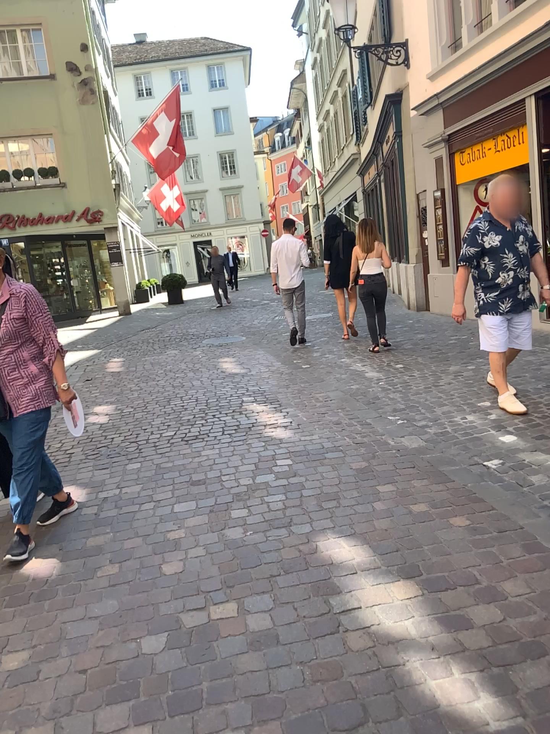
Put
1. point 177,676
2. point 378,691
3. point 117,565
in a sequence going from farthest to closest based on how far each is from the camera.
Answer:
point 117,565 > point 177,676 > point 378,691

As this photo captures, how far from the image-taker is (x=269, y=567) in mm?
2559

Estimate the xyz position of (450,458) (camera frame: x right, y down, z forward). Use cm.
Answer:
(104, 56, 367)

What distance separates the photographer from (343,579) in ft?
7.93

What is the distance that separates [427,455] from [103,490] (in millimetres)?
1977

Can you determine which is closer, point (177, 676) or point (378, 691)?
point (378, 691)

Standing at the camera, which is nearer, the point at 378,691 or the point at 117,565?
the point at 378,691

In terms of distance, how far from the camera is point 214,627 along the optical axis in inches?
86.0

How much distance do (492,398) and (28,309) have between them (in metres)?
3.52

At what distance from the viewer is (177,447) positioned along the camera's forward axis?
4.34m

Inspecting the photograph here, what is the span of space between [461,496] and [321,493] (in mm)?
725

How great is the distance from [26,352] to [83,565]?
1044 millimetres

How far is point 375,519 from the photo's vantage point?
9.61 feet

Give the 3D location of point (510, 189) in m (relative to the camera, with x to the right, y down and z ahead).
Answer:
(1.64, -1.23, 4.29)

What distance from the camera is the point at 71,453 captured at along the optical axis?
15.1 ft

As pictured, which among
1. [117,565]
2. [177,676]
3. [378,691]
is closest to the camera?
[378,691]

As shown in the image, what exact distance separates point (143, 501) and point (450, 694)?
2.08m

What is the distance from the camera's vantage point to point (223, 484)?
11.6ft

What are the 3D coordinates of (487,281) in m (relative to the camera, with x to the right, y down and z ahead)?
(1.49, -0.59, 4.33)

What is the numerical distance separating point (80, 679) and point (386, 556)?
49.6 inches

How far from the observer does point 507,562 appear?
7.99ft

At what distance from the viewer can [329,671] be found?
1901 mm
